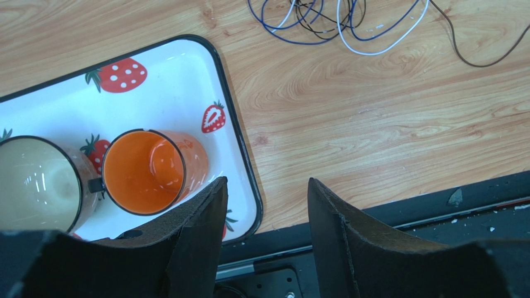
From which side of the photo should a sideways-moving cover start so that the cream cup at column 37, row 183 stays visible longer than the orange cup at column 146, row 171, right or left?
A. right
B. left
A
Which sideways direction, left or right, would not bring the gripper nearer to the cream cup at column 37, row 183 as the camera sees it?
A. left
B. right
B
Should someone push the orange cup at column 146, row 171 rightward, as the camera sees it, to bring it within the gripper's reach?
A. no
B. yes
B
